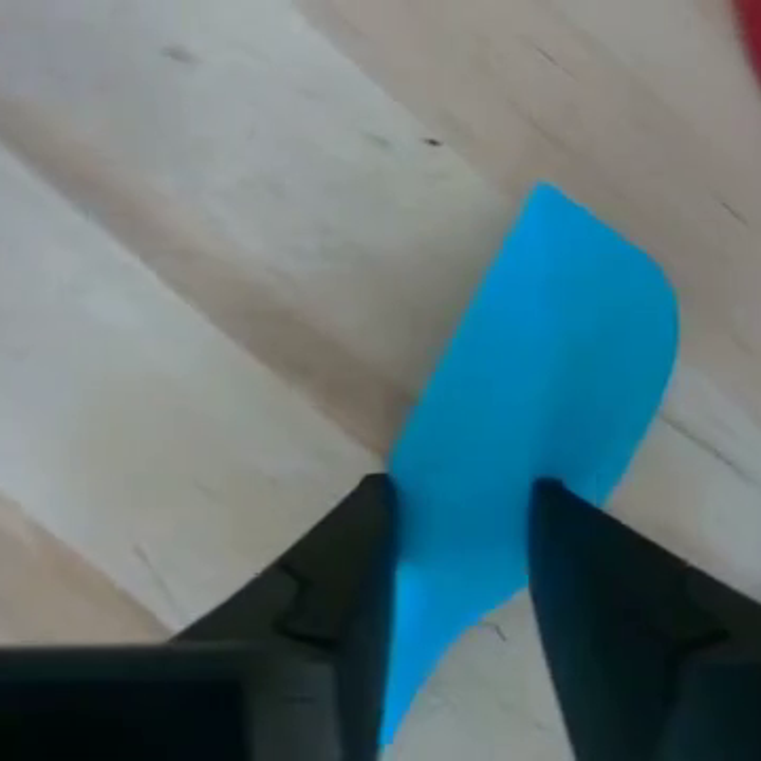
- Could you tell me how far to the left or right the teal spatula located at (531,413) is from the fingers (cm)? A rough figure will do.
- right 1 cm
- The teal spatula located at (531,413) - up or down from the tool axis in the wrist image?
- up
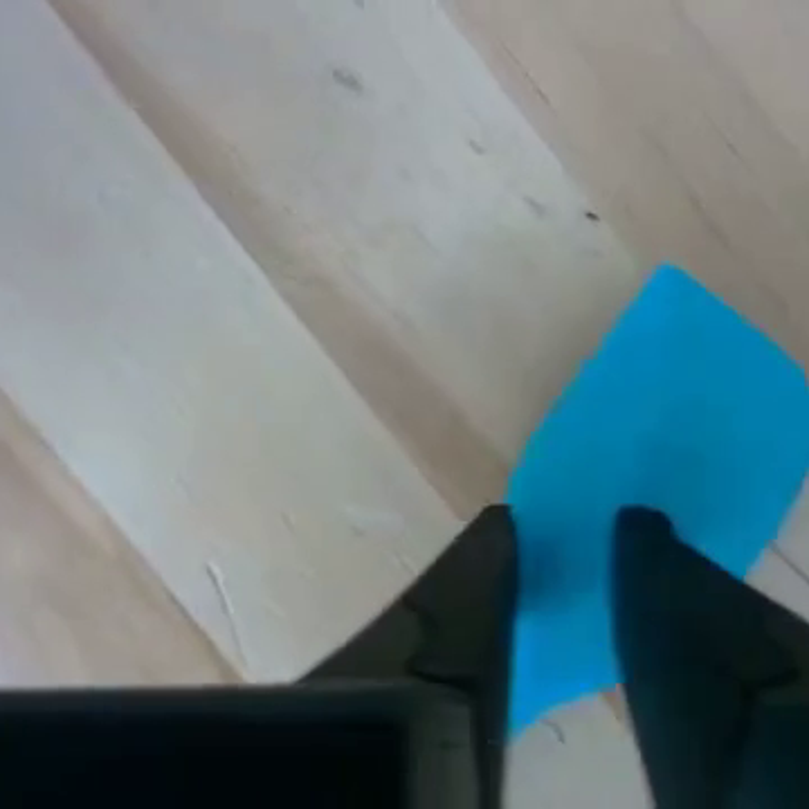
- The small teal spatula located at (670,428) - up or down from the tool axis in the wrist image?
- up
